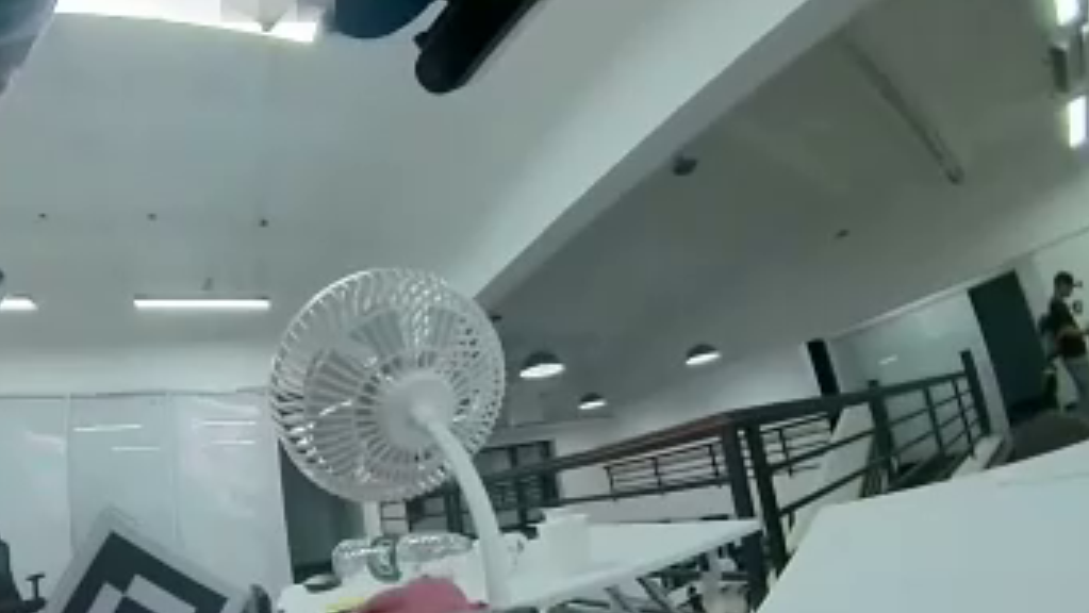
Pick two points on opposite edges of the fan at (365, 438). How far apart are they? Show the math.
True span ≈ 12.8 cm
Edge pixels: (283, 441), (488, 436)
Apparent span = sqrt((488 - 283)^2 + (441 - 436)^2) = 205 px
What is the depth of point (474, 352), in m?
0.297
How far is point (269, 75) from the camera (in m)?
2.596
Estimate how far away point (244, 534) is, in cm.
431.0
